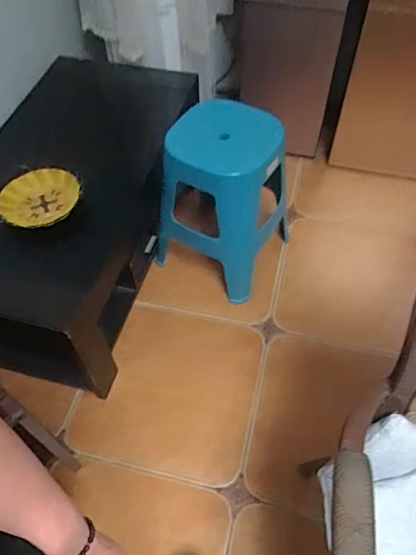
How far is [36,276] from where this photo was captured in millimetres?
1215

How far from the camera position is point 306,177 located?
175.3 centimetres

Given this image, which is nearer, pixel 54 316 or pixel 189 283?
pixel 54 316

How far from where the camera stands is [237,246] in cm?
136.0

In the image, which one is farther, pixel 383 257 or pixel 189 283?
pixel 383 257

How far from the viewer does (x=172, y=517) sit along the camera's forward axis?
1.05 metres

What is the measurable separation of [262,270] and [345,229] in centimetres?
40.7

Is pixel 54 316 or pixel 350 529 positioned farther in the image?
pixel 54 316

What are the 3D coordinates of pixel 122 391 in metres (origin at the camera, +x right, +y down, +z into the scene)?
(-0.251, 0.335, 1.284)

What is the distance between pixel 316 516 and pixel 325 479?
1.522 ft

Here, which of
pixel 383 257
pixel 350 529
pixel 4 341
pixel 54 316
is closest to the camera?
pixel 350 529

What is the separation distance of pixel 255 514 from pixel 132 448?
363 millimetres

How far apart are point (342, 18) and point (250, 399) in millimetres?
1229

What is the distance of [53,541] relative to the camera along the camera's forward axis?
401 millimetres

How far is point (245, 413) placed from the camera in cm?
123.8

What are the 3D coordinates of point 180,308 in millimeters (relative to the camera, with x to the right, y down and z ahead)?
(-88, 103, 1450)

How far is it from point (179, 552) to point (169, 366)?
1.667 ft

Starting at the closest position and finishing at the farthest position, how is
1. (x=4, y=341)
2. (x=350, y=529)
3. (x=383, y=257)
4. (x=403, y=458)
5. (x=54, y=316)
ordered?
(x=350, y=529) < (x=403, y=458) < (x=4, y=341) < (x=54, y=316) < (x=383, y=257)

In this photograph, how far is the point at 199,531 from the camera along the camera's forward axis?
1025 mm

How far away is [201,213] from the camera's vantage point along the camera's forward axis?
1.66 metres

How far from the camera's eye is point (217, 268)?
1468mm

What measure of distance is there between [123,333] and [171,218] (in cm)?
38.2

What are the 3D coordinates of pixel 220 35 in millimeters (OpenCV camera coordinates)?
(49, -934, 1836)
